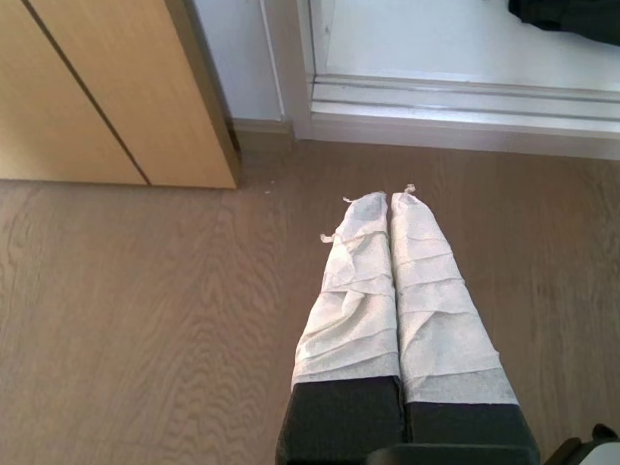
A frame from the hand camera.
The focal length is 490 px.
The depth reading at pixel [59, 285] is 83.0 centimeters.
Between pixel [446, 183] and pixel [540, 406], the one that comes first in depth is pixel [540, 406].
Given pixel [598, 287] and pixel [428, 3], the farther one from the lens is pixel [428, 3].
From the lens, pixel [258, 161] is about 92.2 centimeters away.
